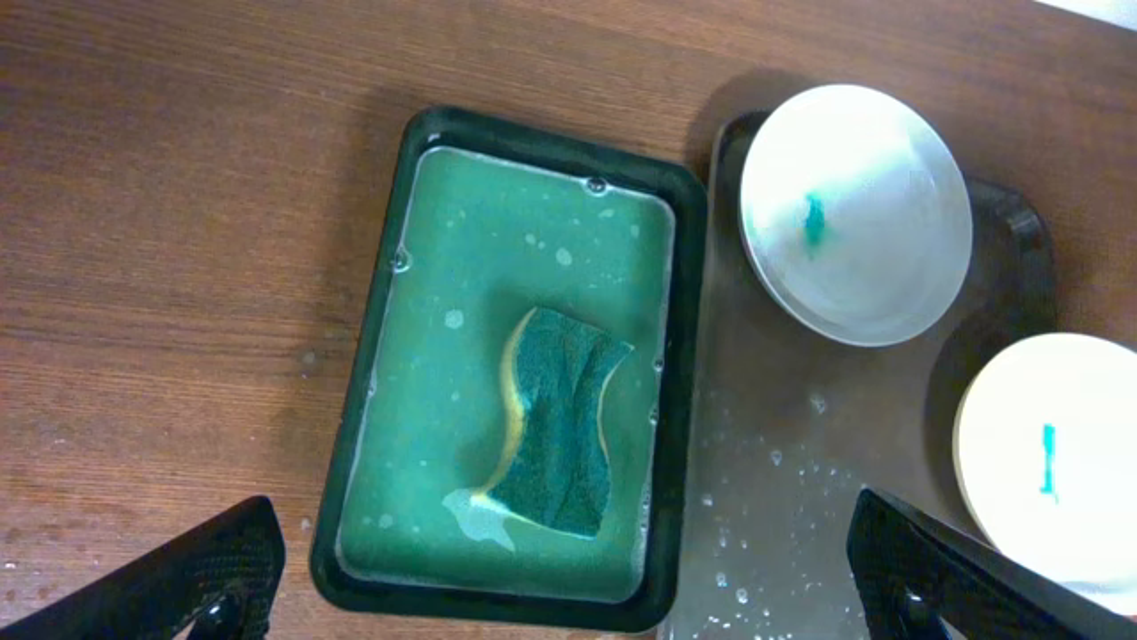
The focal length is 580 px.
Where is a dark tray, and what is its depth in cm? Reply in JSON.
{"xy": [802, 532], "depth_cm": 37.1}
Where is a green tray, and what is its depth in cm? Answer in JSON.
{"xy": [372, 338], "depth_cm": 32.7}
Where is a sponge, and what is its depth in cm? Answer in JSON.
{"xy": [567, 422], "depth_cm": 32.4}
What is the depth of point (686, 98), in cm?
42.8
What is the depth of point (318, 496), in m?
0.311
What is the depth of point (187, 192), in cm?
32.8
